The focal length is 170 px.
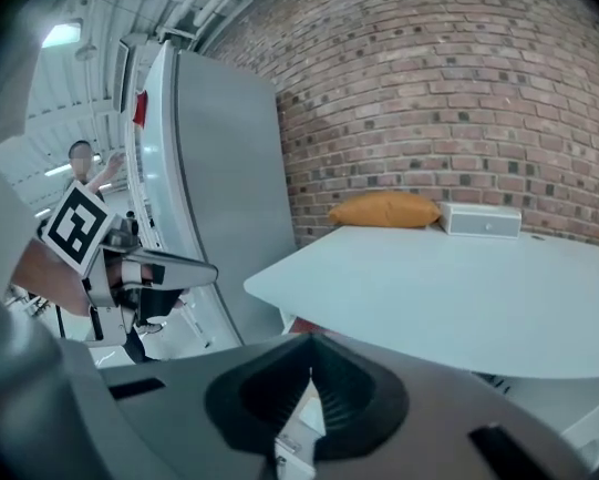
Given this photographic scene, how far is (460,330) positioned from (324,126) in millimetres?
851

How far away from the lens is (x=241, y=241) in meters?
0.656

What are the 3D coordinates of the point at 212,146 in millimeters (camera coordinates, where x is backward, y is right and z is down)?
(-517, -307, -324)

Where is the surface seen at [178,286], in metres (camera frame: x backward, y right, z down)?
(-0.163, -0.136, 0.050)

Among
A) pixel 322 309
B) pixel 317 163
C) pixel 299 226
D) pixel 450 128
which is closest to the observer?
pixel 322 309

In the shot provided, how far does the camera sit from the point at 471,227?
0.343m

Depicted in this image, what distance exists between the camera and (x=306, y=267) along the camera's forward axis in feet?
1.174

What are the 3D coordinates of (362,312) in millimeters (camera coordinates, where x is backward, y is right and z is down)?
(-204, 85, 98)

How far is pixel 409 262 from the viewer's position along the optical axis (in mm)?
303

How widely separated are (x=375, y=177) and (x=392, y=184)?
75 mm

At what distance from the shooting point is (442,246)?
33.6 centimetres

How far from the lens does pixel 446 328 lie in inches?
5.45

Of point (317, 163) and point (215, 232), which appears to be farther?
point (317, 163)

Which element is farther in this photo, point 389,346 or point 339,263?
point 339,263

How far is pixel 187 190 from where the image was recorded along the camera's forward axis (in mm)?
472

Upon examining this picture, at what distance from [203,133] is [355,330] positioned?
2.256 ft

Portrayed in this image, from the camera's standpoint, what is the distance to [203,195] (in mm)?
516

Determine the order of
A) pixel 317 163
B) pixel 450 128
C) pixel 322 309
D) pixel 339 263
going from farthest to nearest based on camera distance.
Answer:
pixel 317 163 → pixel 450 128 → pixel 339 263 → pixel 322 309

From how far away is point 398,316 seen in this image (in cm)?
18.1

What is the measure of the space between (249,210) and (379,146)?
23.14 inches

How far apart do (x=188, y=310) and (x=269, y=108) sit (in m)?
1.257

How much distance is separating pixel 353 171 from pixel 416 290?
0.608 m

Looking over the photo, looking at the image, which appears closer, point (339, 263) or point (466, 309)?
point (466, 309)
